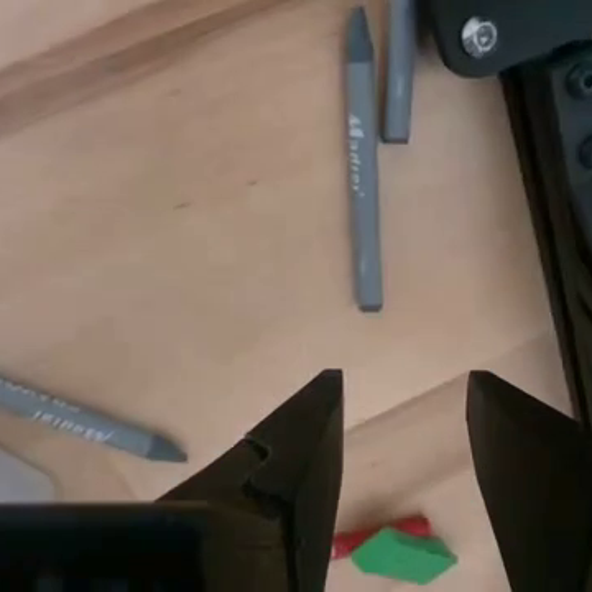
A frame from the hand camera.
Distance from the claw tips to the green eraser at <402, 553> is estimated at 13.2 cm.
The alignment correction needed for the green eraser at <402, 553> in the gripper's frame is 0.6 cm to the right and 11.3 cm down.
